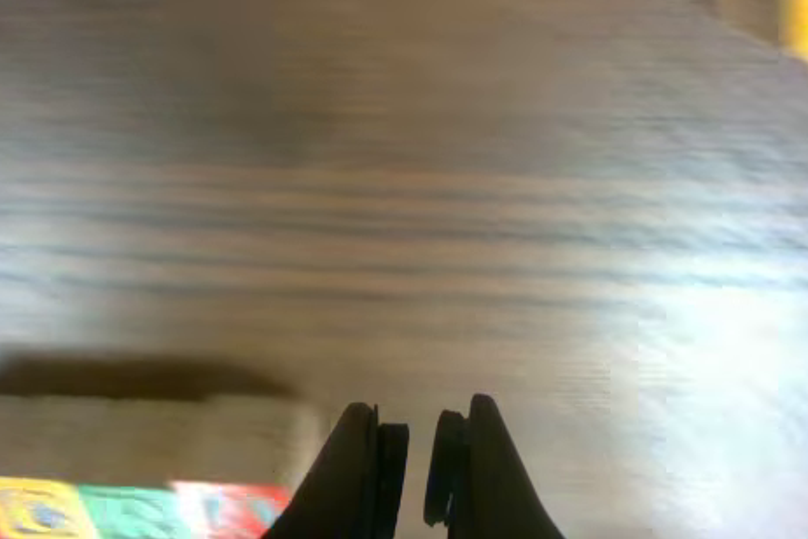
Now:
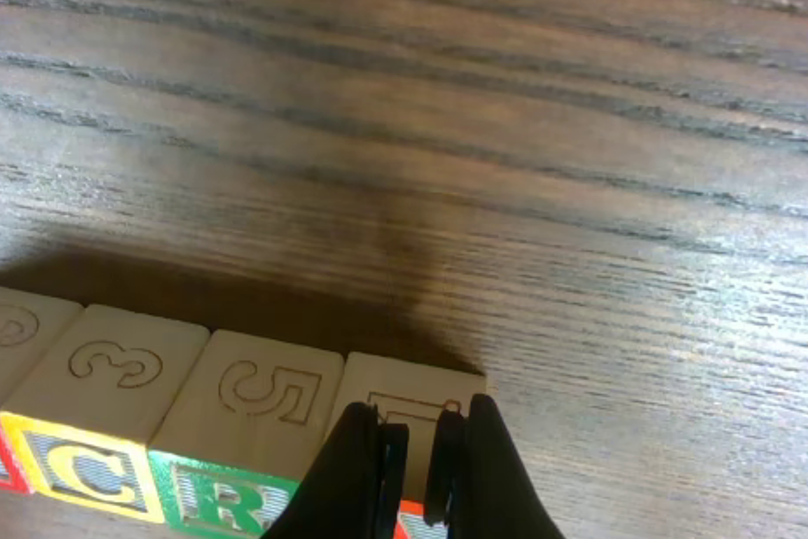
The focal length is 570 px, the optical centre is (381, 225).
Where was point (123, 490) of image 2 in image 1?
[67, 524]
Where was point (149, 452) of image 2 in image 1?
[81, 489]
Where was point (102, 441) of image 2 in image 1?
[47, 487]
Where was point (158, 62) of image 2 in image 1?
[56, 238]
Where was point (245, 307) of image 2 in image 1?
[142, 385]
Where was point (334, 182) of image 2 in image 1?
[179, 297]
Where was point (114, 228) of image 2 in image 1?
[44, 342]
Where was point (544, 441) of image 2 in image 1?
hidden
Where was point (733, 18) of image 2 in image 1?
[370, 184]
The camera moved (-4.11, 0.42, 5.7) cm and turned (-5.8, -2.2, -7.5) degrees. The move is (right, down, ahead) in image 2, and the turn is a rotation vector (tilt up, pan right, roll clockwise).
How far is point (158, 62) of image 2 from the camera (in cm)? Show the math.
Same point in image 1: (56, 238)
Lens distortion: small
Corrected for the turn = (56, 238) rotated by (5.8, 2.2, 7.5) degrees = (87, 140)
Disparity in y = 140 - 62 = 78 px
Pixels from centre = 140 - 225 = -85 px
Depth = (focal length · move down - pixels from centre · move ahead) / disparity = (570 · 0.42 - (-85) · 5.7) / 78 = (239.4 - (-484.5)) / 78 = 723.9 / 78 = 9.3 cm
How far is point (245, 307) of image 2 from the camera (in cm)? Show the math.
Same point in image 1: (142, 385)
Lens distortion: small
Corrected for the turn = (142, 385) rotated by (5.8, 2.2, 7.5) degrees = (157, 293)
Disparity in x = 157 - 245 = -88 px
Pixels from centre = 157 - 381 = -224 px
Depth = (focal length · move right - pixels from centre · move ahead) / disparity = (570 · (-4.11) - (-224) · 5.7) / (-88) = (-2342.7 - (-1276.8)) / (-88) = -1065.9 / (-88) = 12.1 cm
